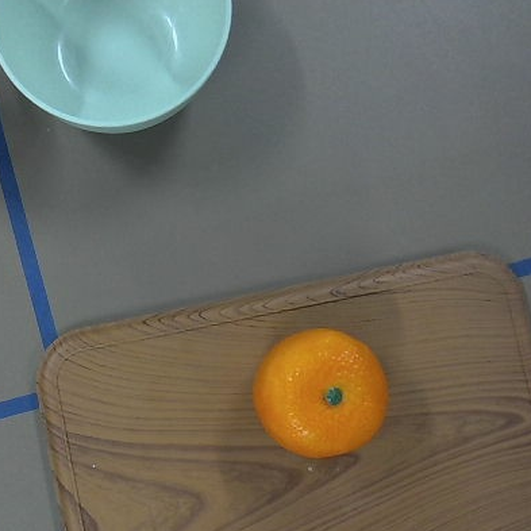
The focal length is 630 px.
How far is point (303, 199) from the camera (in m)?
0.398
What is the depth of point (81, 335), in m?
0.383
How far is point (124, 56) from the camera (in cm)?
39.6
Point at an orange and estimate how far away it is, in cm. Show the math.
Pixel: (319, 389)
Edges: (257, 414), (383, 372)
Size in pixels = √((383 - 257)² + (414 - 372)²) = 133 px
Physical size ≈ 7.0 cm
Distance from the camera = focal length × physical size / size in pixels = 630 × 7.0 / 133 = 33.2 cm
